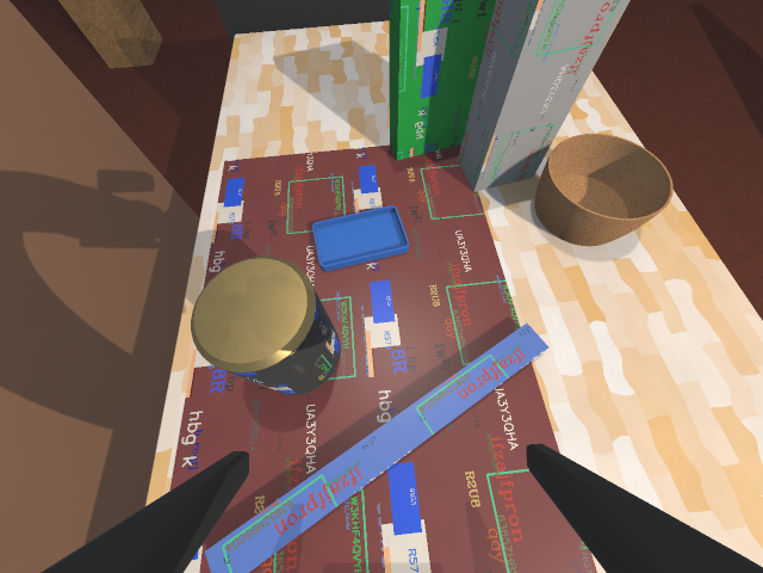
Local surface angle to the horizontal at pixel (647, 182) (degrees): 84 deg
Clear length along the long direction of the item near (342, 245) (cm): 9.0 cm
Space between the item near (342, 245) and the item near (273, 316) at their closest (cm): 4.8 cm
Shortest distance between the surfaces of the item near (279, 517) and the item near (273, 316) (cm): 5.4 cm
